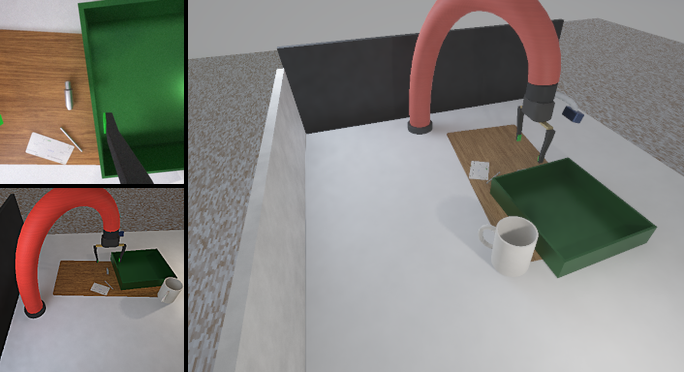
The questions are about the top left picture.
Question: In this picture, how far from the camera is the card at (49, 148), in cm?
Answer: 23.3 cm.

Question: In this picture, how far from the camera is point (152, 108), in cm?
Answer: 19.6 cm.

Question: In this picture, how far from the camera is point (181, 84), in cm?
Answer: 18.1 cm.

Question: In this picture, how far from the camera is the plug at (68, 95), in cm?
Answer: 18.2 cm.

Question: In this picture, how far from the camera is the bin at (156, 79), in cm?
Answer: 18.0 cm.

Question: In this picture, how far from the camera is point (51, 106), in cm?
Answer: 20.4 cm.

Question: Find which of point (141, 6) and point (42, 176) lies farther from the camera.
Answer: Point (42, 176).

